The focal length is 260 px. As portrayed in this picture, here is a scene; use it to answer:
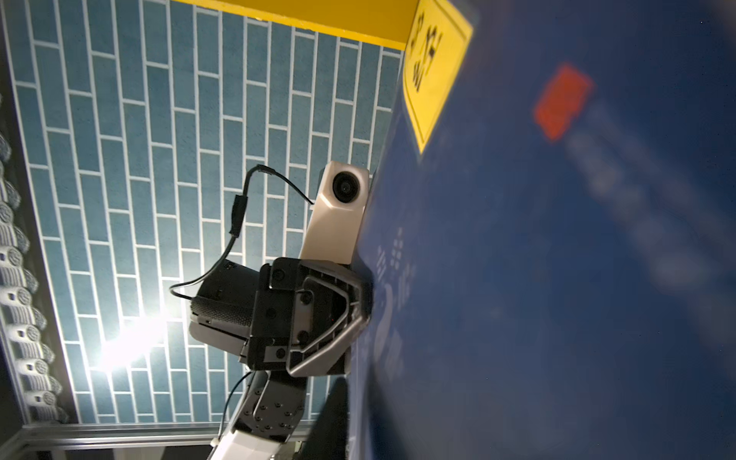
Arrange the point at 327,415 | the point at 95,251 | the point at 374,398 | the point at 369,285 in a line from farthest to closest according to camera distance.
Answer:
1. the point at 95,251
2. the point at 369,285
3. the point at 374,398
4. the point at 327,415

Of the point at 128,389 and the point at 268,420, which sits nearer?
the point at 268,420

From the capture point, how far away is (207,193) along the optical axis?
0.50 m

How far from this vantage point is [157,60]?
44.2cm

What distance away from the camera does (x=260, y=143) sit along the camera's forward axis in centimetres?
49.0

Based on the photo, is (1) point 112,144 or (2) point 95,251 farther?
(2) point 95,251

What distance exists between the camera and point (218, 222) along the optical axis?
51.5cm

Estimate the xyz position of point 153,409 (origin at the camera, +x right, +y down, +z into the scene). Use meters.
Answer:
(-0.503, 0.370, 0.596)

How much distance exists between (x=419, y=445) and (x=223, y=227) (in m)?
0.55

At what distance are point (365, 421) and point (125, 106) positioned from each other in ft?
2.03

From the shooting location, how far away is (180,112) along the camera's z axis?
1.517 ft

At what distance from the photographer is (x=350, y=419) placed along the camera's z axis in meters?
0.11

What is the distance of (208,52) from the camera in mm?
449

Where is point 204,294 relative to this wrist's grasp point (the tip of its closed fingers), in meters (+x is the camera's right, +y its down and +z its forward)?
(-0.138, -0.007, 0.118)

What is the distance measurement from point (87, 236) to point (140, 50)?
0.33 m

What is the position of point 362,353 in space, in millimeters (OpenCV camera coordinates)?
(-4, 49, 118)

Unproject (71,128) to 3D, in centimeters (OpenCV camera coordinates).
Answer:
(-51.9, -17.7, 44.8)

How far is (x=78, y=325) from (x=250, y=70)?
0.59 m

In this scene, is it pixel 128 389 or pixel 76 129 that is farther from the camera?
pixel 128 389

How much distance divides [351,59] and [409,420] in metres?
0.54

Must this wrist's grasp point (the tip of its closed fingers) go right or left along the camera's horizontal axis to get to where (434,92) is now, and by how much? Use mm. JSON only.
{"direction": "right", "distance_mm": 17}

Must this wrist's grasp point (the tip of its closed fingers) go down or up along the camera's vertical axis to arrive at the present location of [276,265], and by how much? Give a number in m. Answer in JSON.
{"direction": "up", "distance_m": 0.034}

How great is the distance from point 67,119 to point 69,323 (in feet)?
1.22

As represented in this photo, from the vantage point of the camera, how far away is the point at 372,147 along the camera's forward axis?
1.702 ft

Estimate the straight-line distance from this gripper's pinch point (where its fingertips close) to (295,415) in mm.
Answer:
198

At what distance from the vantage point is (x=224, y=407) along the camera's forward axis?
0.62 meters

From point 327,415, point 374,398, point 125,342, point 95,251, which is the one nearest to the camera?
point 327,415
